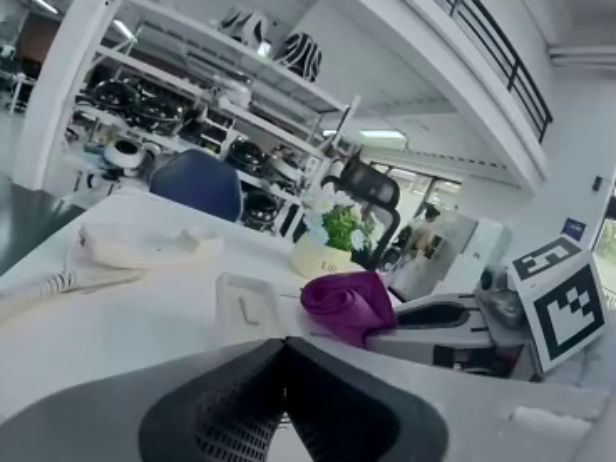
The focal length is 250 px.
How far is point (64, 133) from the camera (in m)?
1.483
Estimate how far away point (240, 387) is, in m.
0.068
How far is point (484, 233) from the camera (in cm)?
303.0
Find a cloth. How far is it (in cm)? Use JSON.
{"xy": [347, 303], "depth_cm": 20.7}
